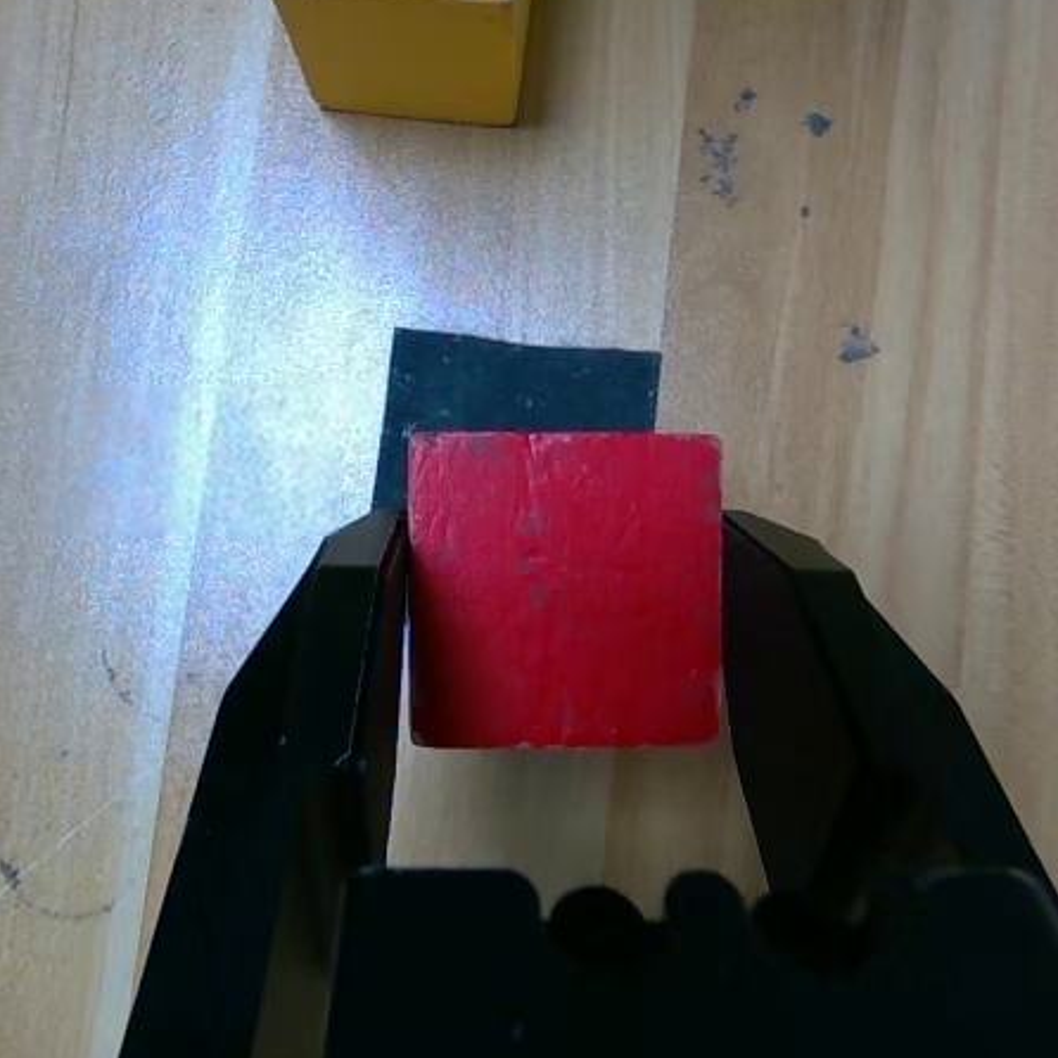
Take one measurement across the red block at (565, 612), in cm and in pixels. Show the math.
Real span ≈ 4.1 cm
Endpoints: (565, 432), (565, 748)
Span in pixels = 748 - 432 = 316 px
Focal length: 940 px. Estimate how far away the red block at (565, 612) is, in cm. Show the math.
Distance from the camera = focal length · real span / span in pixels = 940 · 4.1 / 316 = 12.2 cm
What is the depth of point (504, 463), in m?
0.124
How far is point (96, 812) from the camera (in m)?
0.164
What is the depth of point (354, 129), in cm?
18.0
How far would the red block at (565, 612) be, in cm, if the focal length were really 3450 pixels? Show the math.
Distance from the camera = focal length · real span / span in pixels = 3450 · 4.1 / 316 = 44.8 cm
